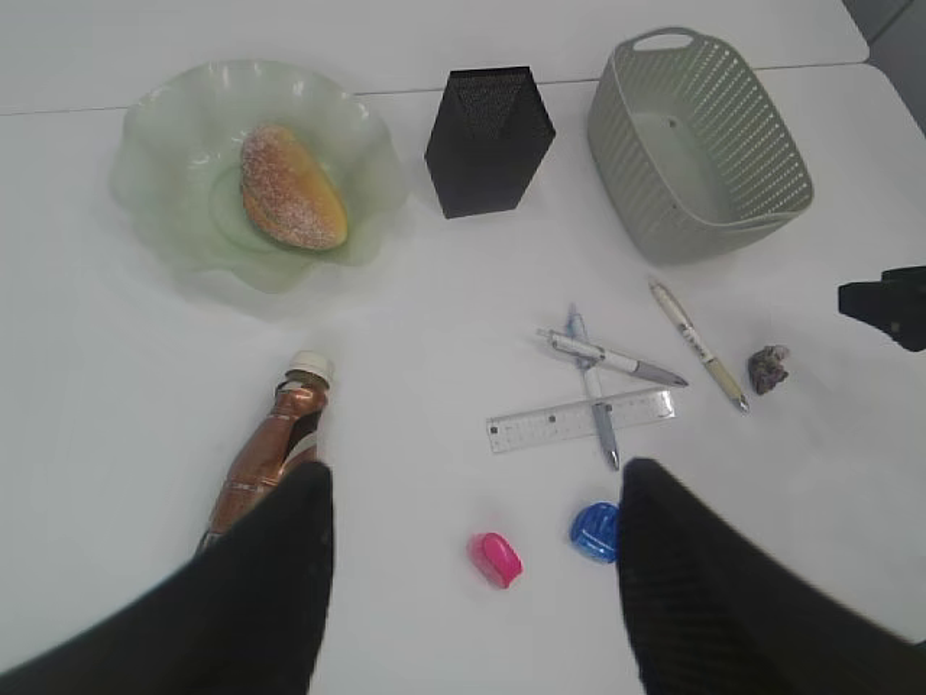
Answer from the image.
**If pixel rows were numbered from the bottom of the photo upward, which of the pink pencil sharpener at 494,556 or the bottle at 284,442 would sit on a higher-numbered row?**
the bottle

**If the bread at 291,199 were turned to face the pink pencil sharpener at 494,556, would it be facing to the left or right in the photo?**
right

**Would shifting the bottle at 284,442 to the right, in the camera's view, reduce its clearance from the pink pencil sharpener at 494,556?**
yes

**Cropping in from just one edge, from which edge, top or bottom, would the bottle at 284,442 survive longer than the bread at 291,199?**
top

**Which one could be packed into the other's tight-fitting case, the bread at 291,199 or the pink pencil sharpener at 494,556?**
the pink pencil sharpener

